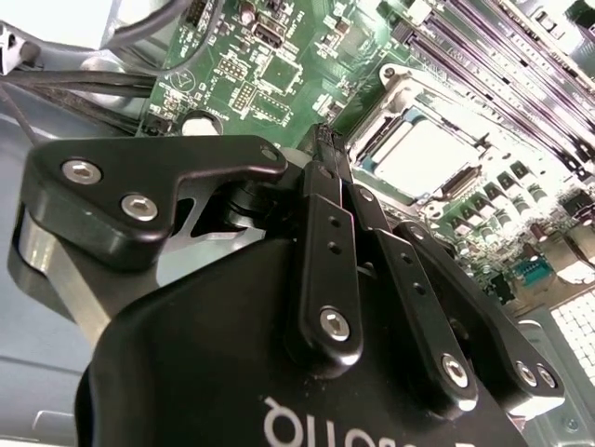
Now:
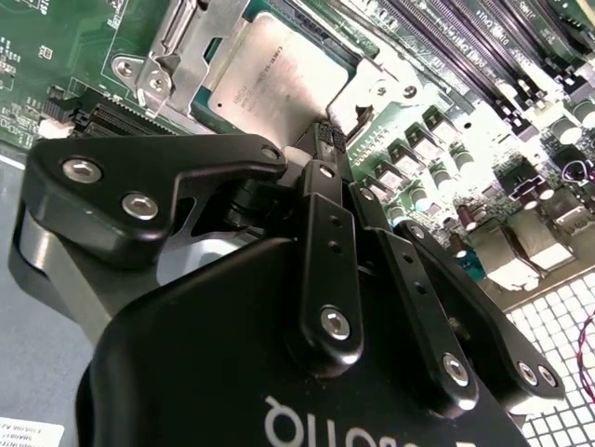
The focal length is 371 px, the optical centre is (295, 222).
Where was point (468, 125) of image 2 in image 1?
[543, 172]
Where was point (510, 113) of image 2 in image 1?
[576, 167]
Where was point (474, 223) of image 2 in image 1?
[545, 236]
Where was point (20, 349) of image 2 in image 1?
hidden
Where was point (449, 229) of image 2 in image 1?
[523, 240]
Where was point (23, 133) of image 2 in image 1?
hidden
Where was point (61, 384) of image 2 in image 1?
hidden
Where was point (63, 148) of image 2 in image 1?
on the gripper
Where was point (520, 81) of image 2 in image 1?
[581, 145]
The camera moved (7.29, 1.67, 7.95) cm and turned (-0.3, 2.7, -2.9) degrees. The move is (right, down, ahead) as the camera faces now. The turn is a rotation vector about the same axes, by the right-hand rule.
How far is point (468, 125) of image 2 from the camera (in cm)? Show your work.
Same point in image 1: (543, 172)
Lens distortion: small
Corrected for the turn = (543, 172) rotated by (0.3, -2.7, 2.9) degrees = (521, 183)
Shift in y = 183 - 125 = 58 px
Pixels from centre = 183 - 222 = -39 px
Depth = (focal length * move down - pixels from centre * move ahead) / shift = (371 * 1.67 - (-39) * 7.95) / 58 = (619.57 - (-310.05)) / 58 = 929.62 / 58 = 16.0 cm
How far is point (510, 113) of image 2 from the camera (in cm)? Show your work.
Same point in image 1: (576, 167)
Lens distortion: small
Corrected for the turn = (576, 167) rotated by (0.3, -2.7, 2.9) degrees = (552, 180)
Shift in y = 180 - 113 = 67 px
Pixels from centre = 180 - 222 = -42 px
Depth = (focal length * move down - pixels from centre * move ahead) / shift = (371 * 1.67 - (-42) * 7.95) / 67 = (619.57 - (-333.9)) / 67 = 953.47 / 67 = 14.2 cm
